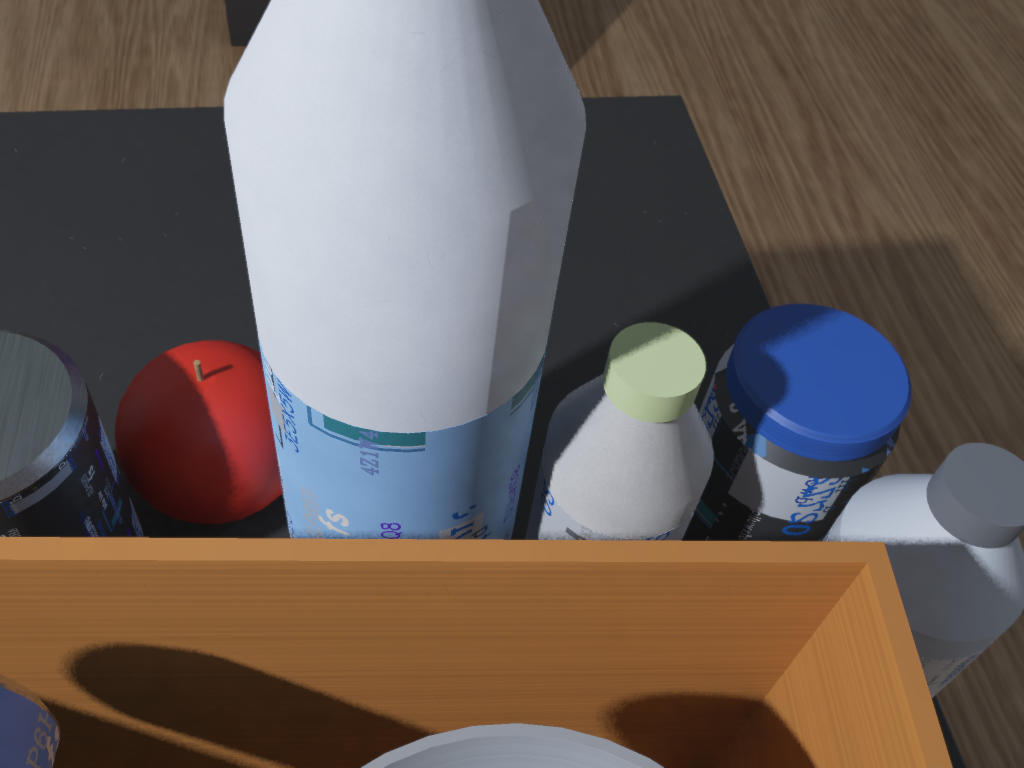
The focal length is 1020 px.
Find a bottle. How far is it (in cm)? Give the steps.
Position in the image: (627, 445)
Endpoints: (549, 422), (712, 455)
Size in pixels = √((712 - 549)² + (455 - 422)²) = 166 px
Physical size ≈ 5.6 cm
Distance = focal length · physical size / size in pixels = 1020 · 5.6 / 166 = 34.4 cm
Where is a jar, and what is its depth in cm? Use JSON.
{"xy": [797, 424], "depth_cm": 35.6}
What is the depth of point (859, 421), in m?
0.360
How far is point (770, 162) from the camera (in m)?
1.664
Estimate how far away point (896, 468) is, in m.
1.303
